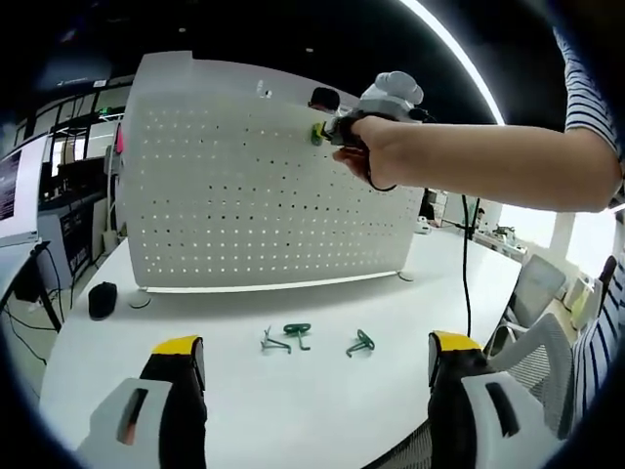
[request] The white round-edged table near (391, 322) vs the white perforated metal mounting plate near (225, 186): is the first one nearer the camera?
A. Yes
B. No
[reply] B.
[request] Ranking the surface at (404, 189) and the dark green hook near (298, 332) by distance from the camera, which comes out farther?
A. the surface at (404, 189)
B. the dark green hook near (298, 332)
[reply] A.
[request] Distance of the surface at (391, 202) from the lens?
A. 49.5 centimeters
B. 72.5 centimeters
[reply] A.
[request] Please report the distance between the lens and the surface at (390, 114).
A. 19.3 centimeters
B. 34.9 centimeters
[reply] A.
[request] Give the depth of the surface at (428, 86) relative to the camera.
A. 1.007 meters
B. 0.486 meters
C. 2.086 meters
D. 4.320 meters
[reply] C.
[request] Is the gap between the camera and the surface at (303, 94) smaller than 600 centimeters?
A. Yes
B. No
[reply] A.
